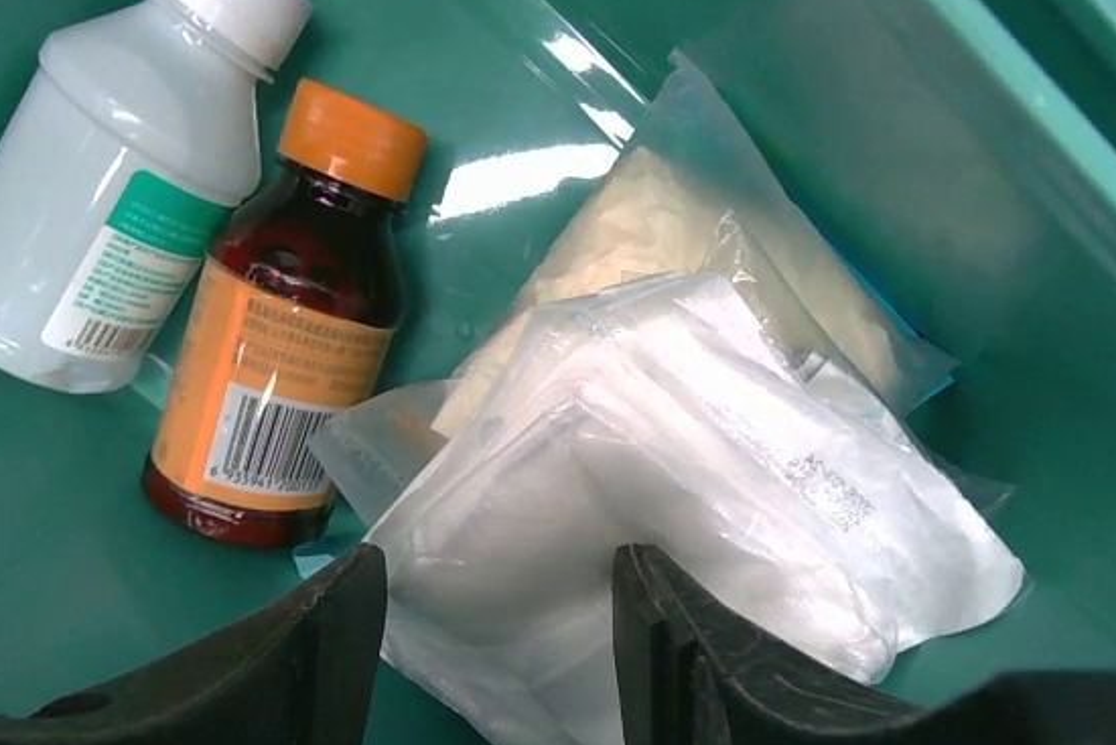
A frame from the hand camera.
Question: Could you tell me the width of the orange-capped bottle at [299, 307]?
A: 2 cm
B: 4 cm
C: 3 cm
Answer: B

Question: Need to know how long the orange-capped bottle at [299, 307] is before moving on.
A: 10 cm
B: 20 cm
Answer: A

Question: Compute the depth of the orange-capped bottle at [299, 307] in camera coordinates.
A: 10 cm
B: 6 cm
C: 16 cm
D: 4 cm
Answer: C

Question: How far is it from the orange-capped bottle at [299, 307] over to the white bottle at [126, 157]? [cm] Round it.
Answer: 4 cm.

